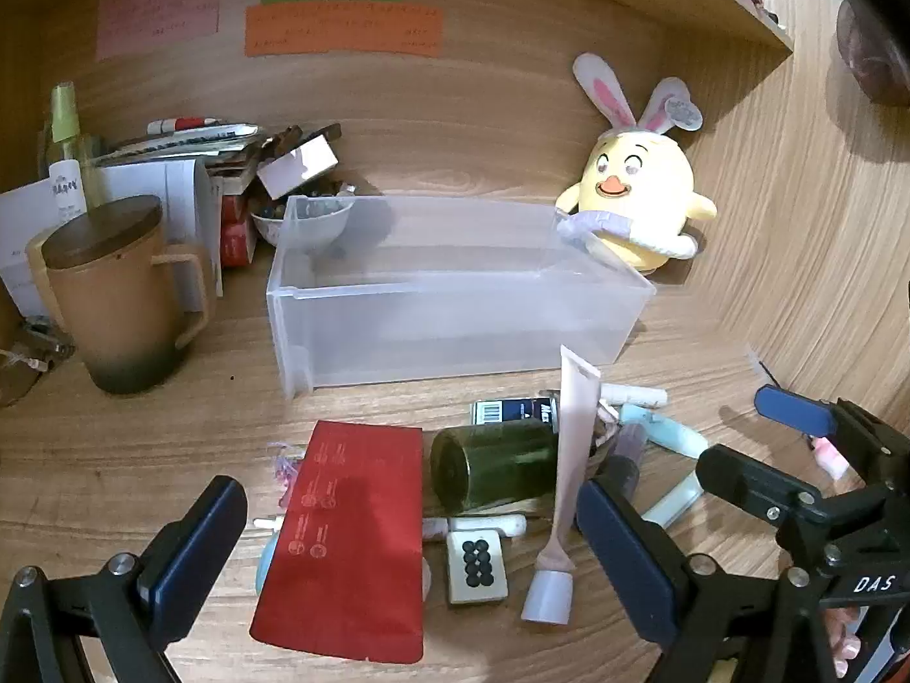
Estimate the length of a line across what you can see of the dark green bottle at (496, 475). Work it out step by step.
Physical size ≈ 3.8 cm
Edges: (490, 423), (500, 504)
Apparent size = √((500 − 490)² + (504 − 423)²) = 82 px
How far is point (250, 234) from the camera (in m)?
0.350
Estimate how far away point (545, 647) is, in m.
0.138
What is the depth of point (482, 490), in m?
0.165
